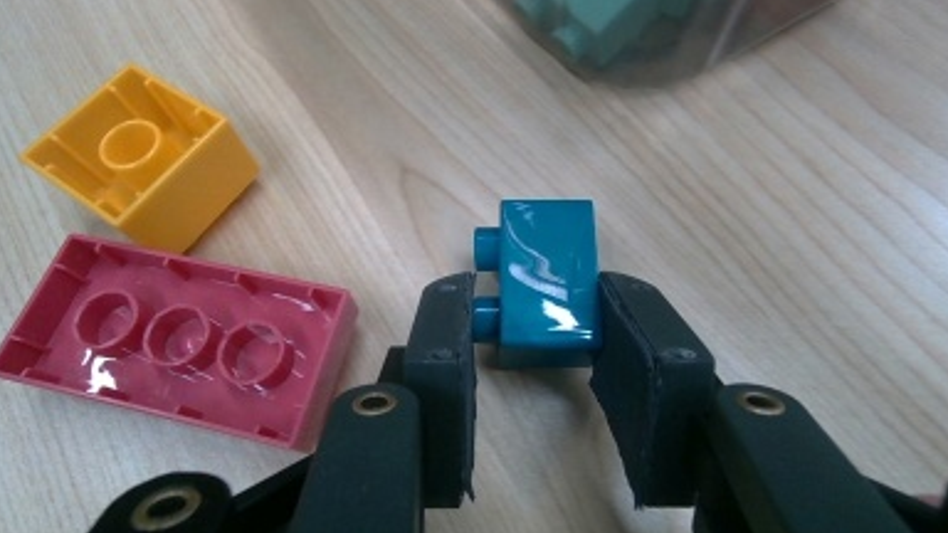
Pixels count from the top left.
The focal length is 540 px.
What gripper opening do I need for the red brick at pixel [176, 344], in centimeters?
That'd be about 3.0 centimeters.
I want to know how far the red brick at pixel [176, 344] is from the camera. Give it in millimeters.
108 millimeters, roughly.
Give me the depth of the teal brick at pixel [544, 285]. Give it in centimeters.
Approximately 9.0 centimeters.
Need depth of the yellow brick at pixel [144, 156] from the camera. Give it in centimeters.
11.9 centimeters or so.
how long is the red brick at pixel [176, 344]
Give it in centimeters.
Probably 6.4 centimeters.
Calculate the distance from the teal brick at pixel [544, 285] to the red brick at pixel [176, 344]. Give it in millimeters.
Approximately 76 millimeters.
